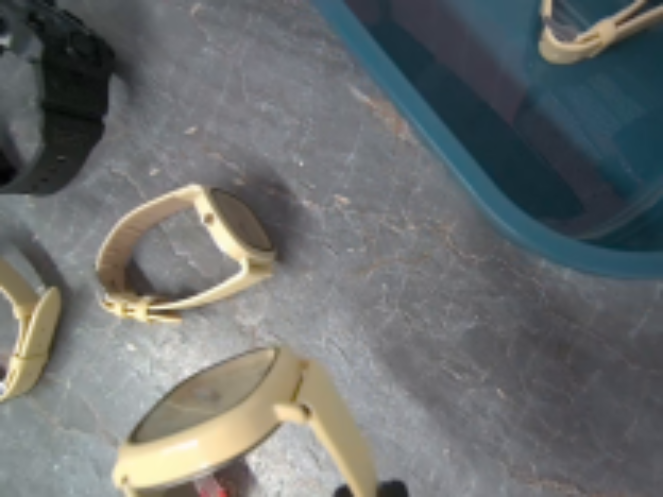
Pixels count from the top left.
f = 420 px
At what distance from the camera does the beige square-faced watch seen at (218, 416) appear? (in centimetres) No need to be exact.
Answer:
7 centimetres.
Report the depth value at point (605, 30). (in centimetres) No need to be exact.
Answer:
15 centimetres.
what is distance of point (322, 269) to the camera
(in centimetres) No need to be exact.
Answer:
18 centimetres.
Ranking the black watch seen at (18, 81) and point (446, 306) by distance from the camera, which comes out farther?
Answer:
The black watch seen at (18, 81).
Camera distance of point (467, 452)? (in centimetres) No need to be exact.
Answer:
15 centimetres.
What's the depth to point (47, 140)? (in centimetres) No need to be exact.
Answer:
18 centimetres.
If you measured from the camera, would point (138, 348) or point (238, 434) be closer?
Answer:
Point (238, 434).
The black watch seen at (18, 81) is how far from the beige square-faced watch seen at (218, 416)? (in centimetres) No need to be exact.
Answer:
23 centimetres.
